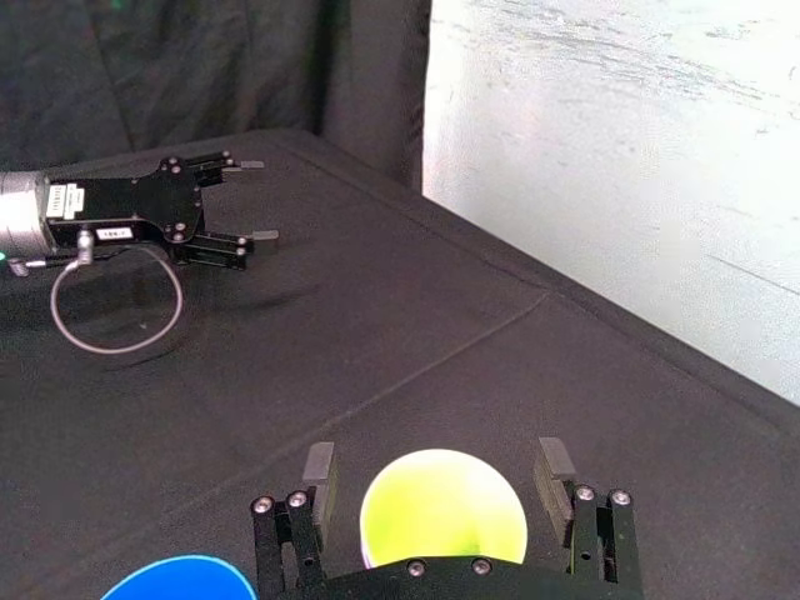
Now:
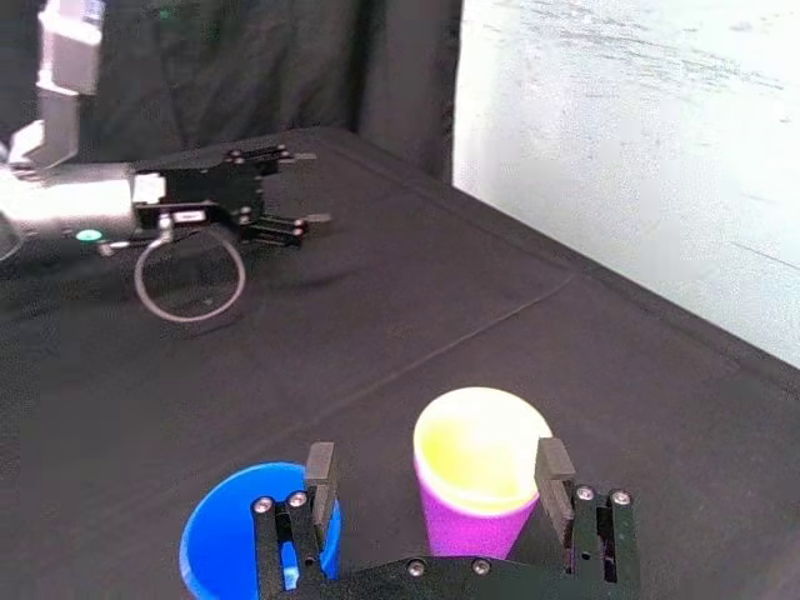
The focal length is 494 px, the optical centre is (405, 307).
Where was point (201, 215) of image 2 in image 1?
[128, 232]
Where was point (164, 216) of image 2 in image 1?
[83, 234]
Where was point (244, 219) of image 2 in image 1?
[178, 237]
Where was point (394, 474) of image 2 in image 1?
[346, 535]
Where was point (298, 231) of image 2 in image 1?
[241, 251]
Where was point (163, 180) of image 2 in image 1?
[82, 192]
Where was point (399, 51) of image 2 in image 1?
[365, 50]
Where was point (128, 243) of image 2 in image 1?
[45, 262]
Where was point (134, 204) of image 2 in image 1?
[47, 219]
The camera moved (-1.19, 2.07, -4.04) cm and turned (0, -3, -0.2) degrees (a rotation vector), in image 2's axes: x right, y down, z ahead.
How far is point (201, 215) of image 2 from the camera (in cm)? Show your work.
Match in image 1: (128, 232)
Lens distortion: small
Without the rotation = (128, 232) rotated by (0, 3, 0.2) degrees = (161, 233)
Shift in x = 161 - 201 = -40 px
Pixels from centre = 161 - 405 = -244 px
Depth = (focal length * move right - pixels from centre * move ahead) / shift = (494 * (-1.19) - (-244) * (-4.04)) / (-40) = (-587.86 - 985.76) / (-40) = -1573.62 / (-40) = 39.3 cm
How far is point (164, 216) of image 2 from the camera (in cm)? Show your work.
Match in image 1: (83, 234)
Lens distortion: small
Without the rotation = (83, 234) rotated by (0, 3, 0.2) degrees = (119, 235)
Shift in x = 119 - 164 = -45 px
Pixels from centre = 119 - 405 = -286 px
Depth = (focal length * move right - pixels from centre * move ahead) / shift = (494 * (-1.19) - (-286) * (-4.04)) / (-45) = (-587.86 - 1155.44) / (-45) = -1743.3 / (-45) = 38.7 cm
